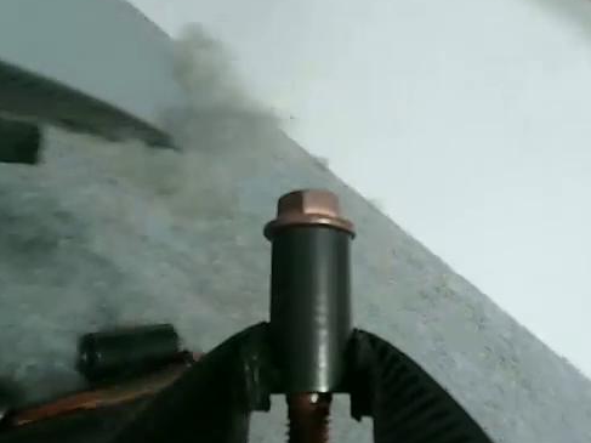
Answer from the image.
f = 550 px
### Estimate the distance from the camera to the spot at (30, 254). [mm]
247

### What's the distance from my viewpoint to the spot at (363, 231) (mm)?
426

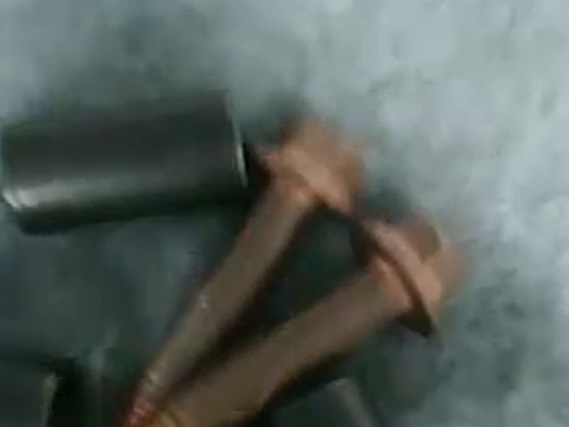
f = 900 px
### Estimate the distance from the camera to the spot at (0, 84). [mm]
151

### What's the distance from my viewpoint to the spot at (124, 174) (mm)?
132

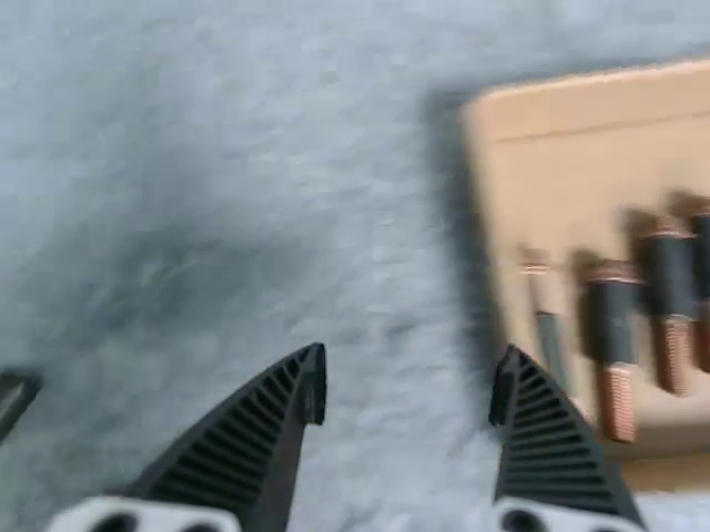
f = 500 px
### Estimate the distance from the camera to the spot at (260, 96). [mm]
248

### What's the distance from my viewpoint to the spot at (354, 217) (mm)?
233

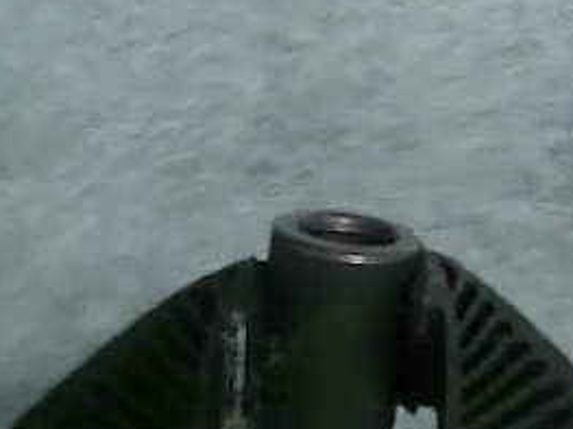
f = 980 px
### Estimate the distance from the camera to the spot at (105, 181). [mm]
298

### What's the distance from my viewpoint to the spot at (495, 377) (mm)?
107

